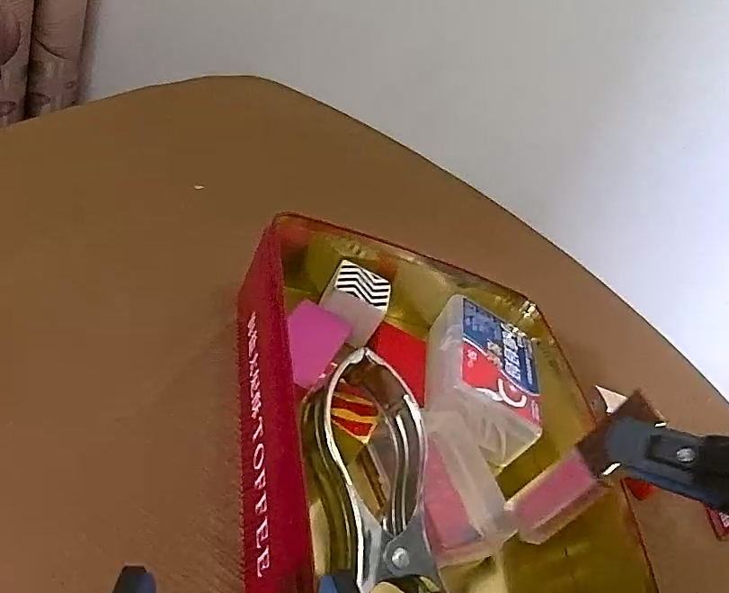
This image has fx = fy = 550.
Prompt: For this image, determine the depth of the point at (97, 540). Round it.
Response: Around 17 cm

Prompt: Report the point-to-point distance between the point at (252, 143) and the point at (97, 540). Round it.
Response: Around 38 cm

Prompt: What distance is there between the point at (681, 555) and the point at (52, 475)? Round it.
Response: Around 40 cm

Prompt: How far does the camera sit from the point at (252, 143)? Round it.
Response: Around 48 cm

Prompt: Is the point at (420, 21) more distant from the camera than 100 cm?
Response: No

